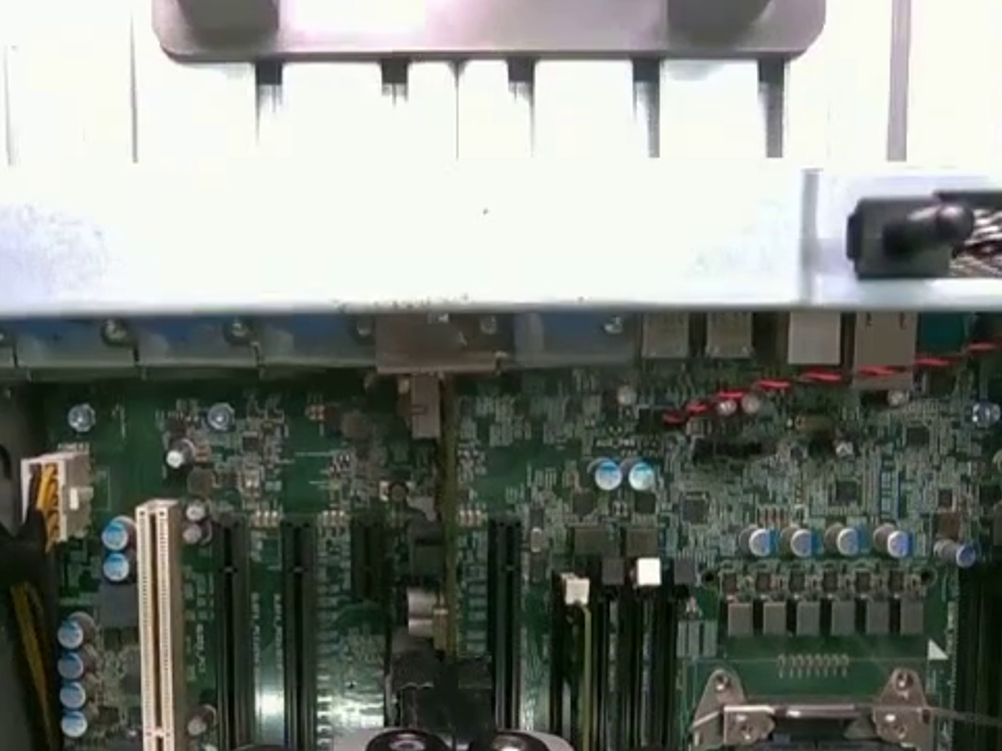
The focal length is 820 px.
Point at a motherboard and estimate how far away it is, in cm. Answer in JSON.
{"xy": [708, 546], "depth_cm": 24.8}
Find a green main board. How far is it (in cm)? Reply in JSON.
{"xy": [316, 449], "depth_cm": 24.6}
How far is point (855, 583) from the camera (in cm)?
24.7
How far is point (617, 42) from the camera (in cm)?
25.5
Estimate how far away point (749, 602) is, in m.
0.246
